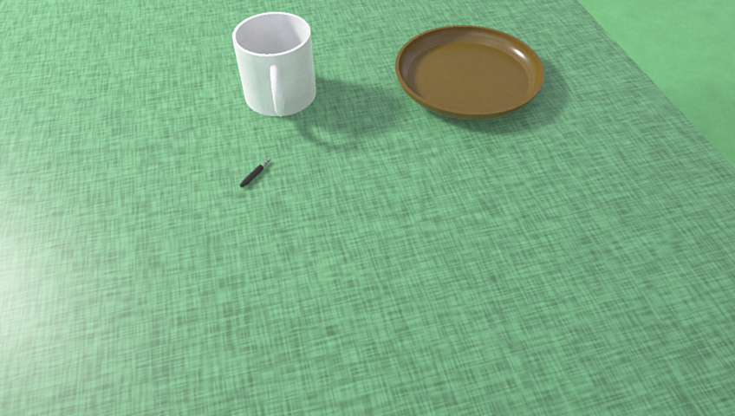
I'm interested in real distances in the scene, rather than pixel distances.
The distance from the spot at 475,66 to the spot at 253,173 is 12.3 inches.
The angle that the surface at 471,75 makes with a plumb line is 90 degrees.
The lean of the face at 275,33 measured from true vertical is 0 degrees.
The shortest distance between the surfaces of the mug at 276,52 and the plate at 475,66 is 3.8 inches.
